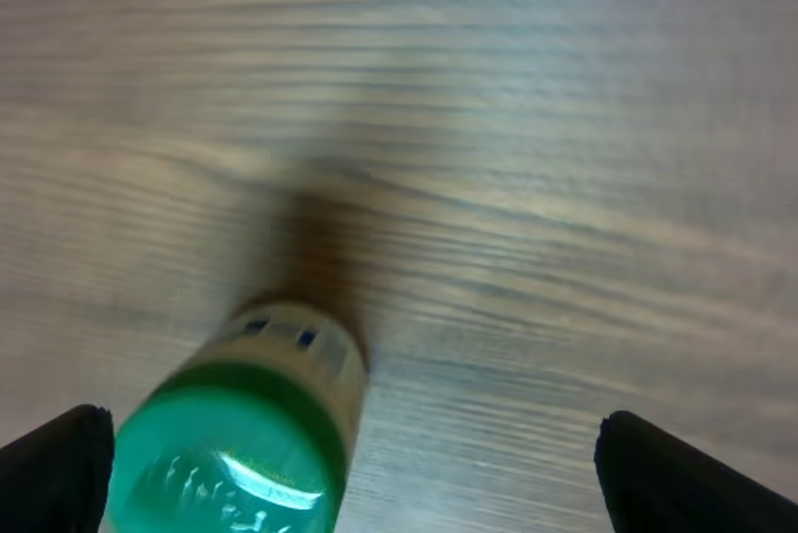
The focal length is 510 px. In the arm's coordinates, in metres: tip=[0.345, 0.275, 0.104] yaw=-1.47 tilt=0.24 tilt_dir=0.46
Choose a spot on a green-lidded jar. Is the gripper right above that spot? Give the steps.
Green-lidded jar: at (236, 441)
Where the gripper would land: (392, 277)
Offset right in the picture ~ -0.036 m
Offset up in the picture ~ -0.021 m
Picture right, in the arm's axes = (cos(yaw), sin(yaw)) = (cos(-1.47), sin(-1.47)) = (0.101, -0.995)
Picture up, in the arm's axes = (-sin(yaw), cos(yaw)) = (0.995, 0.101)
Move = offset right * picture right + offset up * picture up = -0.036 * (0.101, -0.995) + (-0.021) * (0.995, 0.101) = (-0.025, 0.034) m
New position = tip + move = (0.345, 0.275) + (-0.025, 0.034) = (0.320, 0.309) m
Length of the move = sqrt((-0.025)**2 + 0.034**2) = 0.042 m
Lined up (within 0.02 m)? 0.042 >= 0.02, so no
